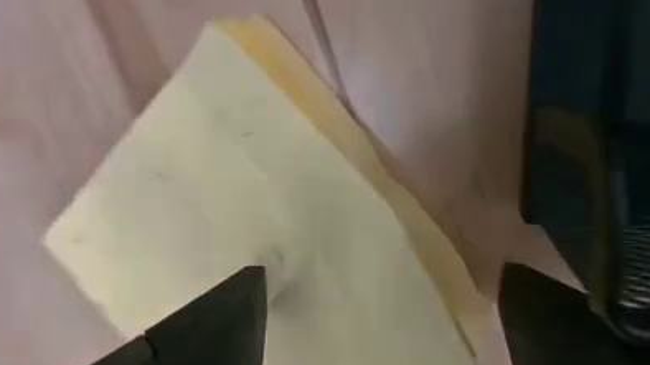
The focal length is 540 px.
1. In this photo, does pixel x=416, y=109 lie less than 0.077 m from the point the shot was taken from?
No.
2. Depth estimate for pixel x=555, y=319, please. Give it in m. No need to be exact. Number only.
0.08
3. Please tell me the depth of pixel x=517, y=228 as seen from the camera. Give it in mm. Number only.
110
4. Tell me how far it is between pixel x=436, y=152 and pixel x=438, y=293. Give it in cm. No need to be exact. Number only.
3
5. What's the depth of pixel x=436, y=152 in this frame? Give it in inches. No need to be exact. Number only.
4
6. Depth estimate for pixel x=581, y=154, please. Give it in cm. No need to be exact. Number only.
9
